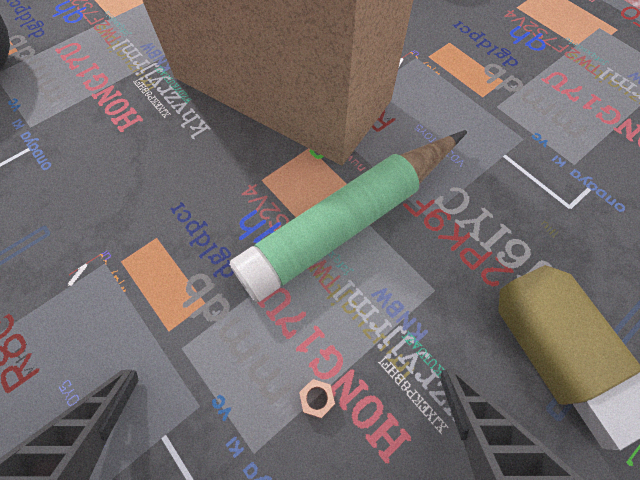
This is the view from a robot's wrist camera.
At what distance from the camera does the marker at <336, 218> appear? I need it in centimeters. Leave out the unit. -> 13.3
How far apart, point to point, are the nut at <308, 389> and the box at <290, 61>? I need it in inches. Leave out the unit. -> 4.1
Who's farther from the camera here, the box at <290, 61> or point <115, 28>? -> point <115, 28>
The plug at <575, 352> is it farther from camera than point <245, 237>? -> no
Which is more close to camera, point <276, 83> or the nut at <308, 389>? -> nut at <308, 389>
